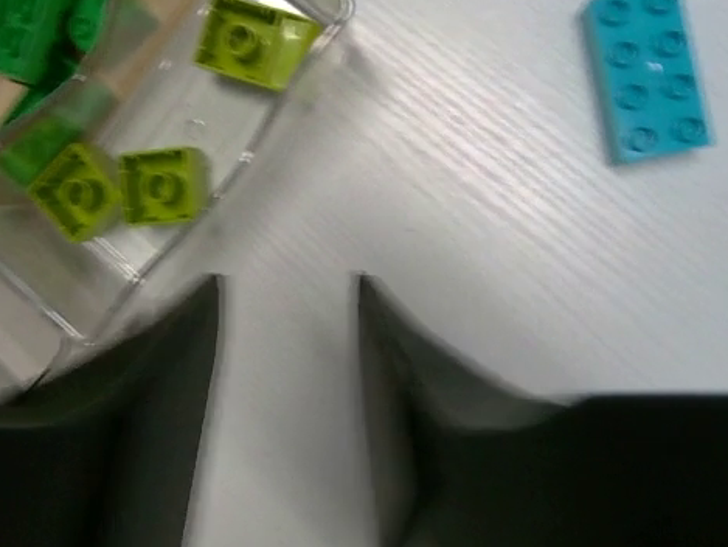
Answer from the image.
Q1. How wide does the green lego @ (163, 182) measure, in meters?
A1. around 0.036 meters

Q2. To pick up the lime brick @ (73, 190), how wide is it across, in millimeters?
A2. around 35 millimeters

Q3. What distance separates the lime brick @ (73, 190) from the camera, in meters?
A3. around 0.270 meters

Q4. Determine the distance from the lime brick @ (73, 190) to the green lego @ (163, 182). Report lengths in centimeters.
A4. around 4.2 centimeters

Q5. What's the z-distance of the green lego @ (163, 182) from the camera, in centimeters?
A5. around 26.5 centimeters

